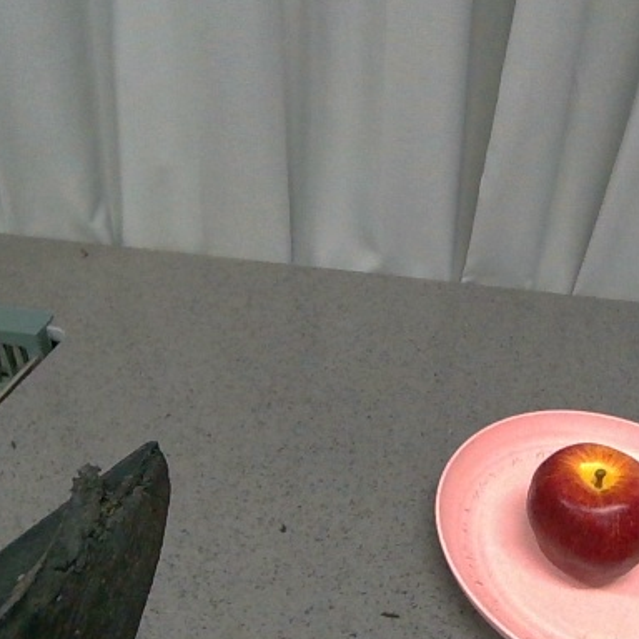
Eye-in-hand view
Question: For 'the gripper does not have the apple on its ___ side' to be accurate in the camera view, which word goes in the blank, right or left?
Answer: Left

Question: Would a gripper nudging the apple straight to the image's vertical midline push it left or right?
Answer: Left

